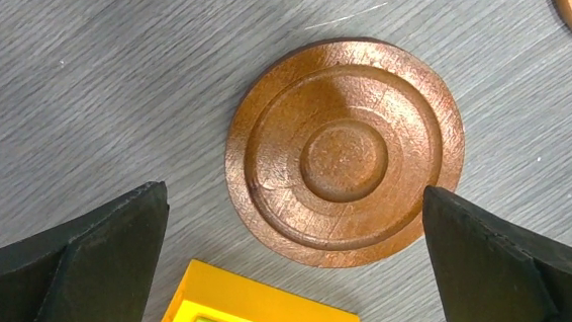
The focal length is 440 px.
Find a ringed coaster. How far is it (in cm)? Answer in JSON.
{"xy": [347, 138], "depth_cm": 19.7}
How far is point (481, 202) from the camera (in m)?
0.224
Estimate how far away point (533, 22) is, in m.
0.195
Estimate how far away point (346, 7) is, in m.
0.185
